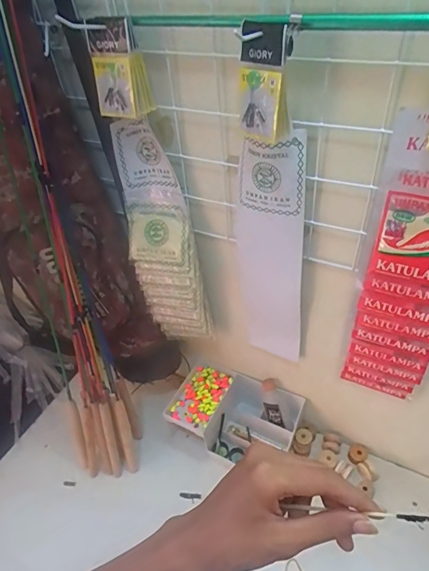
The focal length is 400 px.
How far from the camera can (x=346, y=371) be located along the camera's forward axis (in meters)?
0.625

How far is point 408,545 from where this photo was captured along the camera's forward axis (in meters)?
0.629

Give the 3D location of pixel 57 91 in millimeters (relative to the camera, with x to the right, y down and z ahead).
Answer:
(-192, -238, 489)

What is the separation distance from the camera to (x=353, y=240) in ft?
1.552

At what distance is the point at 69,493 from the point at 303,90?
778 mm

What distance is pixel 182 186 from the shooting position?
54.8 centimetres

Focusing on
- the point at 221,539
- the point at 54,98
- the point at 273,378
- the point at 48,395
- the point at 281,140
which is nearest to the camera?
the point at 221,539

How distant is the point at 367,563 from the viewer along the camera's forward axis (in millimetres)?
625

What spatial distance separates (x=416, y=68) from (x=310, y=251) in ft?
0.761

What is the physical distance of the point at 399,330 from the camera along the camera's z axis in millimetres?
497

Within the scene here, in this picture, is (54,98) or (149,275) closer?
(54,98)

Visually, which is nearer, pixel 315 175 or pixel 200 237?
pixel 315 175

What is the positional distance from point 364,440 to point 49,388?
0.676 m

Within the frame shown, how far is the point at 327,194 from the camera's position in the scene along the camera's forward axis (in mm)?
458

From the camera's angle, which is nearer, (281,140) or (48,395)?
(281,140)

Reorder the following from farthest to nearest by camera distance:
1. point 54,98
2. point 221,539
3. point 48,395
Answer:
point 48,395 → point 54,98 → point 221,539

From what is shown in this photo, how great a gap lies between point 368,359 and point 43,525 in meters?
0.645

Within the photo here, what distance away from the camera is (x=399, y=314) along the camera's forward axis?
48.0 cm

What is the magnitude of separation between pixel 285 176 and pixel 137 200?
23.3 cm

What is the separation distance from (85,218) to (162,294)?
0.542 feet

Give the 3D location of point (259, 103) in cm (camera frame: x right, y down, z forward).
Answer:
(4.2, -17.1, 37.6)

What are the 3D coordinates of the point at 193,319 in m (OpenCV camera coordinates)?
(-0.035, 0.057, 0.661)

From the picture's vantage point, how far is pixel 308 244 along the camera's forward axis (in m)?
0.515
